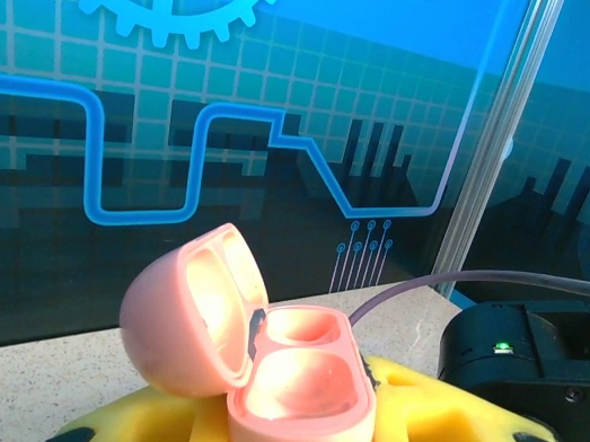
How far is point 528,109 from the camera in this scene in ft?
2.476

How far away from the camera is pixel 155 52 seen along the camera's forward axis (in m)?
0.458

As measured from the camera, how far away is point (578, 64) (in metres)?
0.688

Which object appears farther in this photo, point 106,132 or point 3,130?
point 106,132

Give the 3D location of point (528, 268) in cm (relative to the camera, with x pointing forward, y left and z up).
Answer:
(76.6, -41.0, -8.4)

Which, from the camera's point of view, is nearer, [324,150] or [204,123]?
[204,123]

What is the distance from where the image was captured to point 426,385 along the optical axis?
75 mm

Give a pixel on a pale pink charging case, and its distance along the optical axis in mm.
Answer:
[301, 405], 69 mm

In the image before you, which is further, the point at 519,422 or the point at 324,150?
the point at 324,150

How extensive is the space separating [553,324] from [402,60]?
1.731 ft

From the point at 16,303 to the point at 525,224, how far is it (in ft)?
2.540

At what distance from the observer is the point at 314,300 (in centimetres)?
71.9

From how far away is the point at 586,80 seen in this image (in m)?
0.680

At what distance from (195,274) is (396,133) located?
65.5cm

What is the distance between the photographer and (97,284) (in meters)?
0.524

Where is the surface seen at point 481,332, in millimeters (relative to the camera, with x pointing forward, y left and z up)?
(190, -81, -48)

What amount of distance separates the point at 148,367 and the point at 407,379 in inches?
1.77

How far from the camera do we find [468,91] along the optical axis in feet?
2.423
